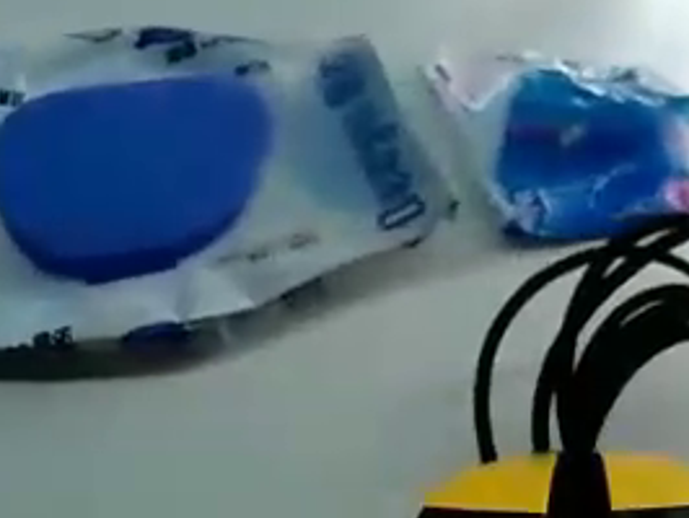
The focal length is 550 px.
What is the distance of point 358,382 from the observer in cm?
16.9

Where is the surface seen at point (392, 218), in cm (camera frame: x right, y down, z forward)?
(1.6, -1.3, 17.8)

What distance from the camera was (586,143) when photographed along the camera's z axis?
0.23 meters

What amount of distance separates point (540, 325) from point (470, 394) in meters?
0.04

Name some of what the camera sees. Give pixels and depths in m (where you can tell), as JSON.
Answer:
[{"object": "coiled black cable", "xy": [651, 332]}, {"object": "blue tissue pack", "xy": [586, 138], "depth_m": 0.223}, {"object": "clear packet", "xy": [133, 177]}]

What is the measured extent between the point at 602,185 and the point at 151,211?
0.619ft

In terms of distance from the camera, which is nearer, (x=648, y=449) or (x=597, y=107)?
(x=648, y=449)

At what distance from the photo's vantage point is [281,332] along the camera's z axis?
172 millimetres

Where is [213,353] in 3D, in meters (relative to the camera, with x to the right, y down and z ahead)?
(-0.042, 0.028, 0.164)

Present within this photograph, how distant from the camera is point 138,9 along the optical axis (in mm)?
225

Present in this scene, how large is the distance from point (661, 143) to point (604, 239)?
0.07 m

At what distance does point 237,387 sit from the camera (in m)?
0.16

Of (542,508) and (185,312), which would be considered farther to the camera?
(185,312)

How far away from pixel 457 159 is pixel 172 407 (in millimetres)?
149

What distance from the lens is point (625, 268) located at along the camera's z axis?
0.478 feet

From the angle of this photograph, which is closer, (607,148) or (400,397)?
(400,397)

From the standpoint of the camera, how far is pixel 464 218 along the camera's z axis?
0.688ft

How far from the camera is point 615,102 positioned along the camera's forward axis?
0.22 meters
